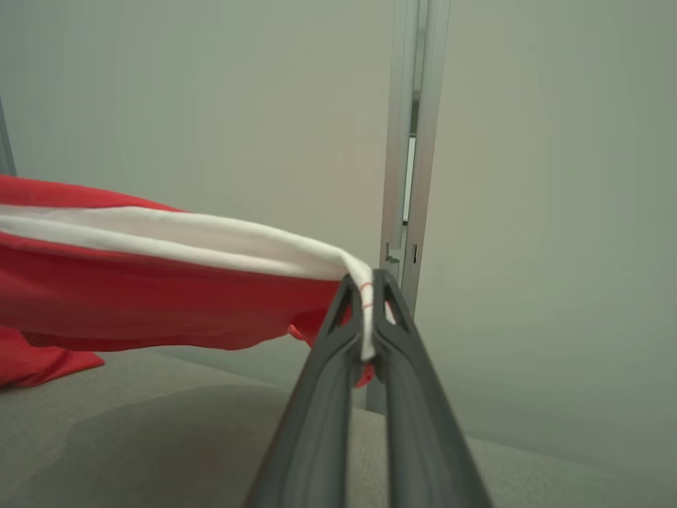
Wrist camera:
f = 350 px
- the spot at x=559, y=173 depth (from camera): 336 mm
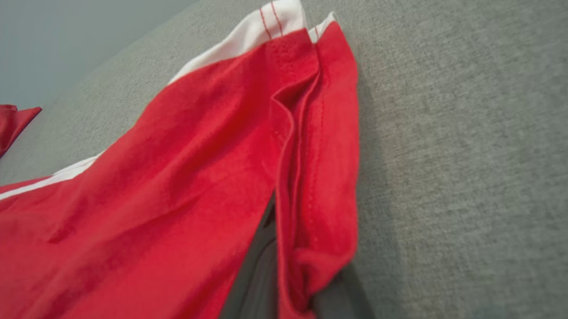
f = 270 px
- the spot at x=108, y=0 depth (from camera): 524 mm
